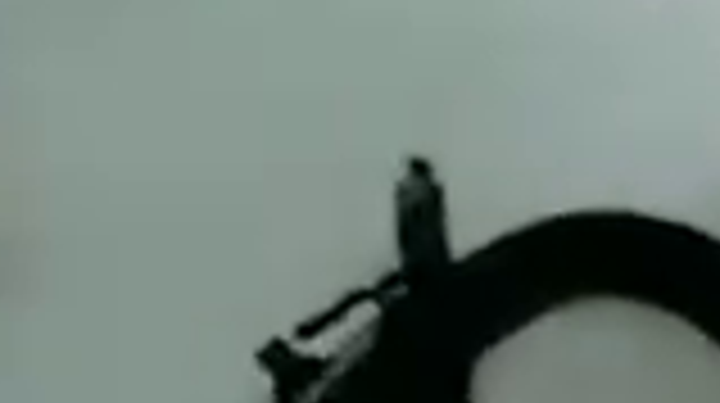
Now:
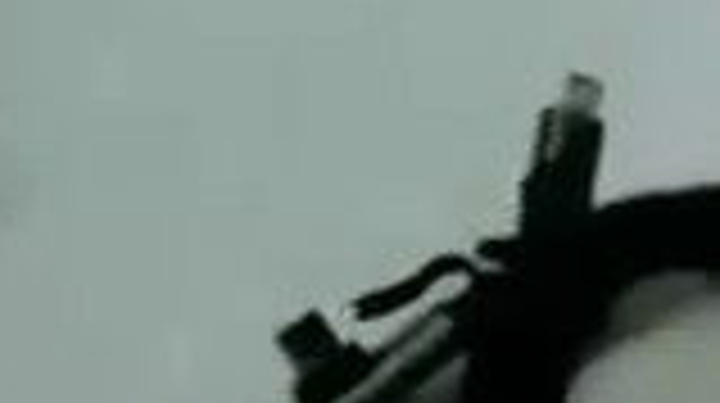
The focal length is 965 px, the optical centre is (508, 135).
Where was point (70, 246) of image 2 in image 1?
[83, 298]
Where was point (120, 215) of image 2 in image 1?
[118, 270]
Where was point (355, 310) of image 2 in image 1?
[298, 334]
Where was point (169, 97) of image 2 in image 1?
[144, 179]
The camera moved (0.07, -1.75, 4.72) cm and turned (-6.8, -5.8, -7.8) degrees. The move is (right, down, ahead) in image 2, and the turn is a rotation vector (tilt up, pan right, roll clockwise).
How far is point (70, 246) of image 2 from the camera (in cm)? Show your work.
Match in image 1: (83, 298)
Lens distortion: too large to triangulate
Depth by eye: about 14.2 cm
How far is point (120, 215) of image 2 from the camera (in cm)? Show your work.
Match in image 1: (118, 270)
Lens distortion: too large to triangulate
Depth by eye: about 14.8 cm
